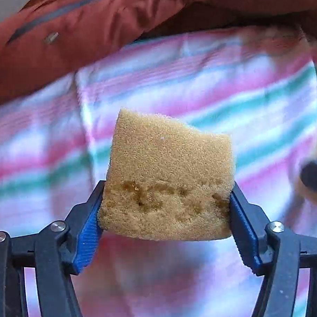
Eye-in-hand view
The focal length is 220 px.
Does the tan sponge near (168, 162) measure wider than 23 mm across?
Yes.

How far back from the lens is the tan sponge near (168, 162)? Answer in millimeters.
Around 91 mm.

